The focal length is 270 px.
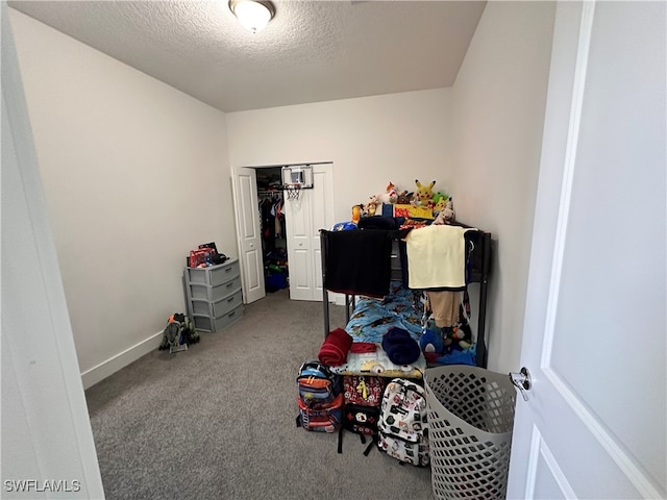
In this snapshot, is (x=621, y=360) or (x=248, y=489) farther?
(x=248, y=489)

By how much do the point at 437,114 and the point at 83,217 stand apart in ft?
11.8

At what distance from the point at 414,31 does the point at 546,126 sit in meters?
1.88

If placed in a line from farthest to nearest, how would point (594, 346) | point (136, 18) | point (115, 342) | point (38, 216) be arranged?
point (115, 342), point (136, 18), point (594, 346), point (38, 216)

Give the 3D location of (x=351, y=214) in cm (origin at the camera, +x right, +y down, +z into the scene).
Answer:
(24, -48, 356)

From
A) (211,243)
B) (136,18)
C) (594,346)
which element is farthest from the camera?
(211,243)

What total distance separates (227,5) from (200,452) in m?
2.74

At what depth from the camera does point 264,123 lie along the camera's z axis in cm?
359

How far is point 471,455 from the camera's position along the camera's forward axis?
3.40ft

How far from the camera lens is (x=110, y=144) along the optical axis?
7.54 feet

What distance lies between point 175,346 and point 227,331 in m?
0.53

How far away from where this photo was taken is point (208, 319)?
3.01 m

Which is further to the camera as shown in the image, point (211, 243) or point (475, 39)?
point (211, 243)

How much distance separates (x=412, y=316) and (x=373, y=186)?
6.03 ft

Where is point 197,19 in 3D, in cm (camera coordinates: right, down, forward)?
(-94, -159, 184)

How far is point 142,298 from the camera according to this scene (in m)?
2.59

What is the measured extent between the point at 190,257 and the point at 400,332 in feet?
8.17

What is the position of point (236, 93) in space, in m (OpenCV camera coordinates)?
(-1.11, -1.79, 3.05)

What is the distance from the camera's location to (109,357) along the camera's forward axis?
2.30 meters

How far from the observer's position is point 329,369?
1.65 metres

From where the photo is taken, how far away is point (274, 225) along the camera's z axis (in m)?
4.40

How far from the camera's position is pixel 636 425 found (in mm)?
444

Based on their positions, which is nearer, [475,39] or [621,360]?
[621,360]
